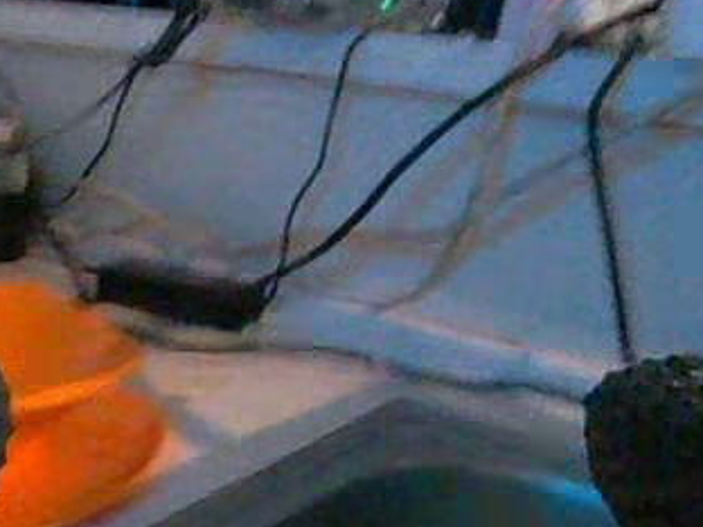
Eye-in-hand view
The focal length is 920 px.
- I want to know how far pixel (417, 395) is from the camera.
[A] 24.6 inches [B] 44.1 inches
- [A]
- Could you estimate how far pixel (77, 323) is from the camera?
[A] 38.4 inches [B] 19.6 inches [C] 147.4 inches [D] 75.2 inches
- [B]
- Judging by depth only, is pixel (89, 226) nearer to the viewer than pixel (323, 471)?
[A] Yes [B] No
- [B]
- Verify: pixel (77, 239) has smaller depth from the camera than pixel (674, 377).
[A] Yes [B] No
- [B]
- how far is it pixel (52, 228) to pixel (89, 226)
[A] 1.4 inches [B] 5.6 inches [C] 2.8 inches
- [A]
- Find the depth of pixel (52, 228).
[A] 22.3 inches [B] 32.4 inches [C] 47.1 inches
- [B]
